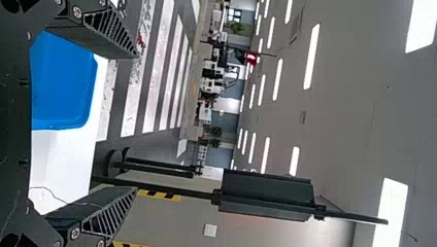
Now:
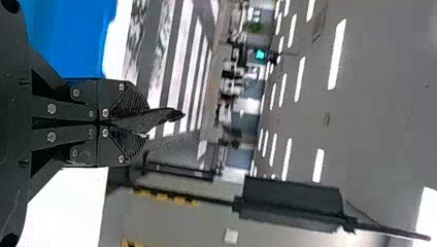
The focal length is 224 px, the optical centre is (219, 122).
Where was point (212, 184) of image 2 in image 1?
[192, 181]
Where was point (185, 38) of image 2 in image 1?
[165, 35]
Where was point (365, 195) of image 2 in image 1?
[335, 187]
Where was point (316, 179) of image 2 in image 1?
[292, 175]
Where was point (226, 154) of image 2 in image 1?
[206, 153]
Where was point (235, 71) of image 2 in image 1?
[215, 70]
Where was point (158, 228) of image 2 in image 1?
[137, 225]
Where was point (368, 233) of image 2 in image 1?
[336, 220]
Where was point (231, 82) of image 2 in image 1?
[211, 81]
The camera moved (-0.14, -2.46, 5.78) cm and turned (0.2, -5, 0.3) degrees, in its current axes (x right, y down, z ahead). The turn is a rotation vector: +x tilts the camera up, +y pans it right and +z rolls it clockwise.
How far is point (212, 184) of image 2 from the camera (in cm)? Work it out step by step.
Match in image 1: (192, 181)
Lens distortion: small
With the camera's turn undone = (192, 181) rotated by (-0.2, 5, -0.3) degrees = (212, 182)
Shift in y = 182 - 184 = -2 px, too small to triangulate
Depth by eye ≈ 247.4 cm
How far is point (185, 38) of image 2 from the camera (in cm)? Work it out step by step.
Match in image 1: (165, 35)
Lens distortion: small
With the camera's turn undone = (165, 35) rotated by (-0.2, 5, -0.3) degrees = (185, 38)
Shift in x = 185 - 185 = 0 px, too small to triangulate
Depth by eye ≈ 339.5 cm
